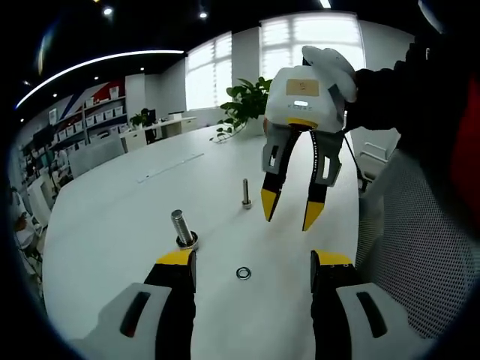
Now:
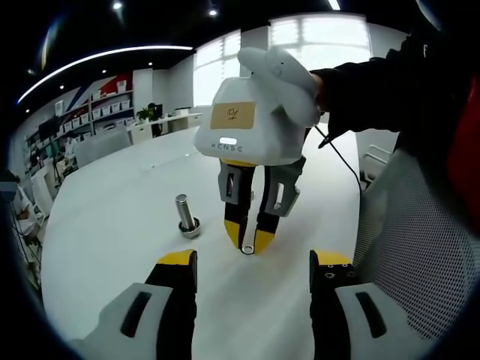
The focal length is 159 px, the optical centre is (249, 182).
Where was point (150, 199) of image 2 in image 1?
[146, 211]
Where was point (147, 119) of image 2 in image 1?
[140, 125]
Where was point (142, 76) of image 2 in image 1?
[135, 82]
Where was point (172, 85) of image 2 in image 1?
[164, 90]
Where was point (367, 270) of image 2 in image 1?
[368, 274]
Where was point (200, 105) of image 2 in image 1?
[193, 108]
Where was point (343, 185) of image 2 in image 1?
[342, 188]
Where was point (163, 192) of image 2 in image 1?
[159, 203]
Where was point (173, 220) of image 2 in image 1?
[171, 234]
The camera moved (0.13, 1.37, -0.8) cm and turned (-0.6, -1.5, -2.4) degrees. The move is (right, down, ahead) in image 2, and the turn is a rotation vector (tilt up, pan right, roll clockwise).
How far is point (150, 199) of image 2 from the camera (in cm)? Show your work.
Match in image 1: (146, 211)
Lens distortion: too large to triangulate
Depth ≈ 31.1 cm
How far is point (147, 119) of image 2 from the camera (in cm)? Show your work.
Match in image 1: (140, 125)
Lens distortion: too large to triangulate
Depth ≈ 253.3 cm
